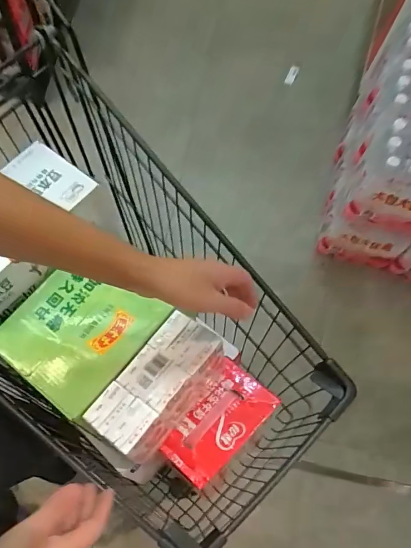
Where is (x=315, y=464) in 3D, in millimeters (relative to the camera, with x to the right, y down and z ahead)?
(365, 646, 1295)

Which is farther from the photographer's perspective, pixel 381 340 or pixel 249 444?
pixel 381 340

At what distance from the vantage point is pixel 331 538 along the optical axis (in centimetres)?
113.3

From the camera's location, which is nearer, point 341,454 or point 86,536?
point 86,536

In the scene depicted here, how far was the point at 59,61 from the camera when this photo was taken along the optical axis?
2.336 feet

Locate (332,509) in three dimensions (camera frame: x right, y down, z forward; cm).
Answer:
(39.8, 74.3, 119.0)

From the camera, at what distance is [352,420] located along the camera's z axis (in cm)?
134.6

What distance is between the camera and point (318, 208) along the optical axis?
1.485 m

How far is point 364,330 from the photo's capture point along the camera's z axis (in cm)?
135.2

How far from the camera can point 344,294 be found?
1.747 metres

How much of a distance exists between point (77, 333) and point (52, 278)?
0.105m

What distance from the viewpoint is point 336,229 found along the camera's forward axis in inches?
56.89

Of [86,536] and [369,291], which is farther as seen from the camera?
[369,291]

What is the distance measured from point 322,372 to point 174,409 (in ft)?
0.765

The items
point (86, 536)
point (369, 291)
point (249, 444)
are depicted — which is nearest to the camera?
point (86, 536)

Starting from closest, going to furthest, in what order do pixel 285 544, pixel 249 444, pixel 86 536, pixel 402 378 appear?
pixel 86 536, pixel 249 444, pixel 285 544, pixel 402 378

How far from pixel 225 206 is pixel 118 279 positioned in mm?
1184

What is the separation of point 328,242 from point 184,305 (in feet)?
3.780

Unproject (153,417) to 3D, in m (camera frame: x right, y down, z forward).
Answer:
(-0.066, 0.186, 0.484)

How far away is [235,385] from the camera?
609 millimetres

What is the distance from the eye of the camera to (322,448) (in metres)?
1.360

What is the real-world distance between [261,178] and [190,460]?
1.122 m

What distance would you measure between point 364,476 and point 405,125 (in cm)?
102.8
